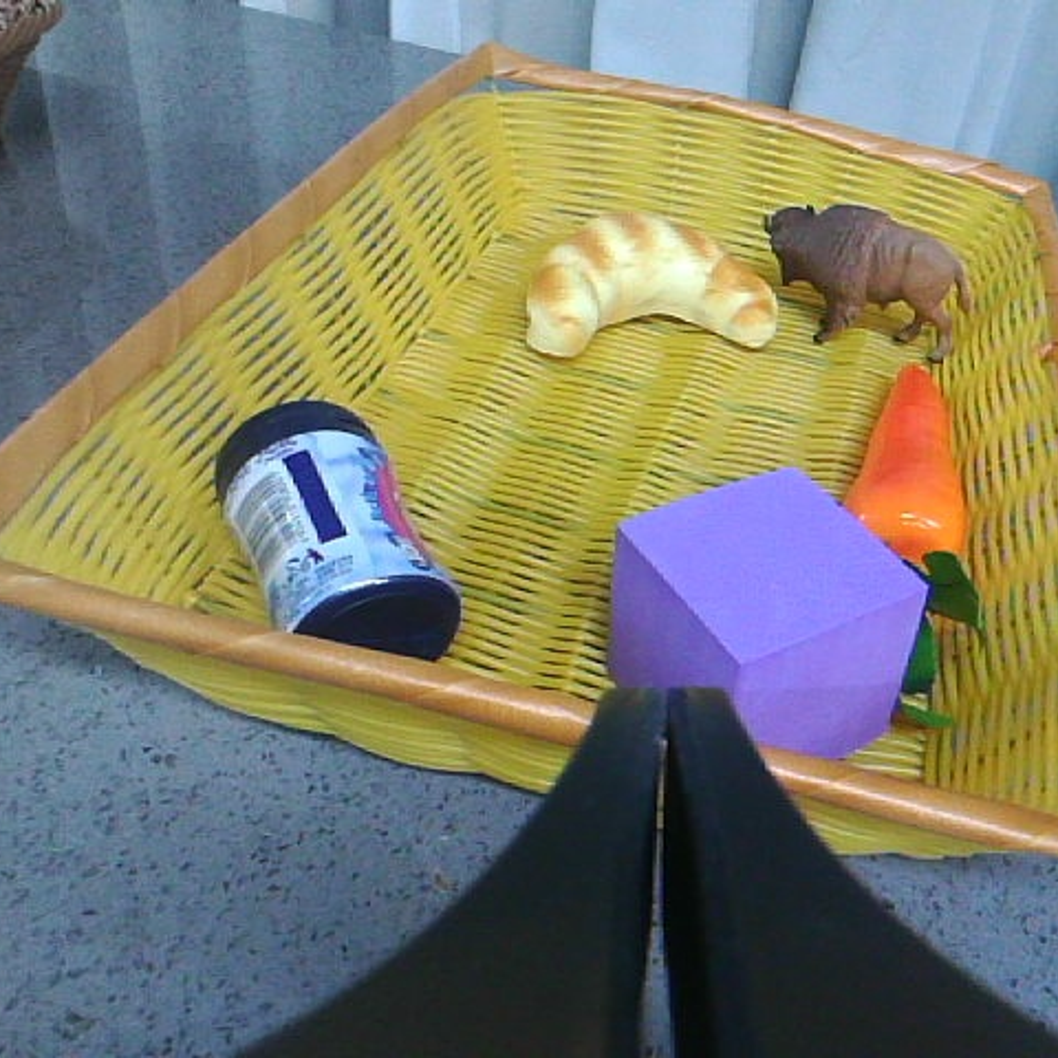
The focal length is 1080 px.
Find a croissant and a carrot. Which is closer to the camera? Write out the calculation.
Croissant: pixel (633, 265), depth ≈ 45.4 cm
Carrot: pixel (907, 490), depth ≈ 34.8 cm
Depths: 34.8 < 45.4
Closer to the camera: carrot
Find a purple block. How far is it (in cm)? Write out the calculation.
Location: (754, 589)
Edge pixels: (615, 558), (911, 644)
Span in pixels = √((911 - 615)² + (644 - 558)²) = 308 px
Physical span ≈ 8.2 cm
Depth = focal length × physical span / span in pixels = 1080 × 8.2 / 308 = 28.8 cm
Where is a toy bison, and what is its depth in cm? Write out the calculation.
Location: (849, 252)
Edge pixels: (780, 263), (972, 295)
Span in pixels = √((972 - 780)² + (295 - 263)²) = 195 px
Physical span ≈ 8.4 cm
Depth = focal length × physical span / span in pixels = 1080 × 8.4 / 195 = 46.5 cm
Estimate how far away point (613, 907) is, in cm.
7.3
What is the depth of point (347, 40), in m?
0.690
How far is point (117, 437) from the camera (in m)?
0.291
